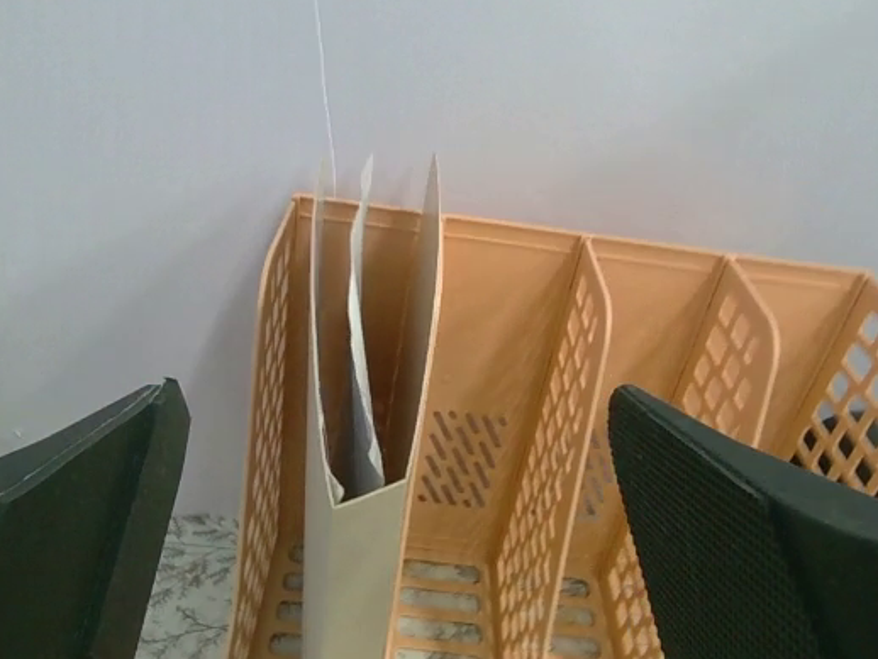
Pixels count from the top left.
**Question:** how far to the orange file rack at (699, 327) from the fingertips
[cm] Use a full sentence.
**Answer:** Distance from the claw tips to the orange file rack at (699, 327) is estimated at 32.1 cm.

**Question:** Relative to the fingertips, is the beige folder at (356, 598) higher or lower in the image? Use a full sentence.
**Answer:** The beige folder at (356, 598) is lower in the image.

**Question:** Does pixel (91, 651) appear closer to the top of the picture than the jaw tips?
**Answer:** No.

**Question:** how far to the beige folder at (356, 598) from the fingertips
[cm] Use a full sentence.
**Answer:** Distance from the claw tips to the beige folder at (356, 598) is estimated at 7.4 cm.

